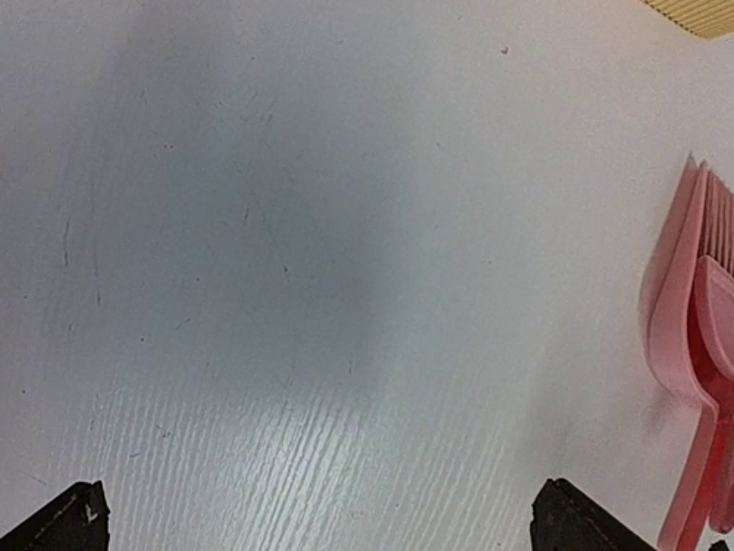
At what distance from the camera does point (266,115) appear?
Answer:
about 189 millimeters
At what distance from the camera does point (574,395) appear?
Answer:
about 226 millimeters
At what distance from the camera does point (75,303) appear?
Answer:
about 172 millimeters
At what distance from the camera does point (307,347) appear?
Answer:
about 195 millimeters
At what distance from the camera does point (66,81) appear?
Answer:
about 169 millimeters
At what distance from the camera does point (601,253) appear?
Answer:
about 228 millimeters
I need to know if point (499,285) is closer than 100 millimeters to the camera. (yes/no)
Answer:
no
